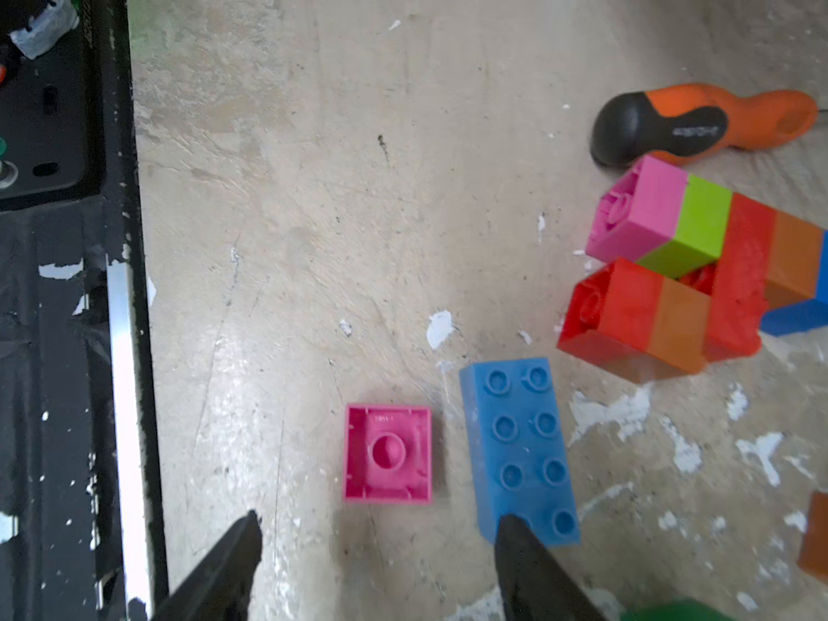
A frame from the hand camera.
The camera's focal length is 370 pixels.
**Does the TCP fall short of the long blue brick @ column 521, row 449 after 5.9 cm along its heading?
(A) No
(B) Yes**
A

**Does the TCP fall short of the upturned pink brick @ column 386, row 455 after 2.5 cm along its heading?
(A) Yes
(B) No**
A

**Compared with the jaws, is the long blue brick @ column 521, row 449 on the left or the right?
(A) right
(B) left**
A

